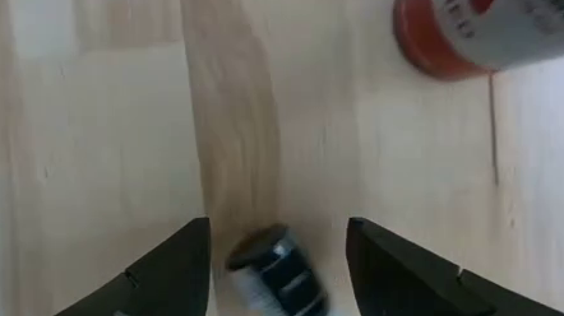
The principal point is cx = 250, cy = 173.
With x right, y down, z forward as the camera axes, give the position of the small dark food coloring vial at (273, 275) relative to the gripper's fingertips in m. (-0.004, 0.008, -0.007)
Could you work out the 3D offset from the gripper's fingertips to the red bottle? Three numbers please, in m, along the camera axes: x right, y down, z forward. (0.035, -0.047, -0.037)
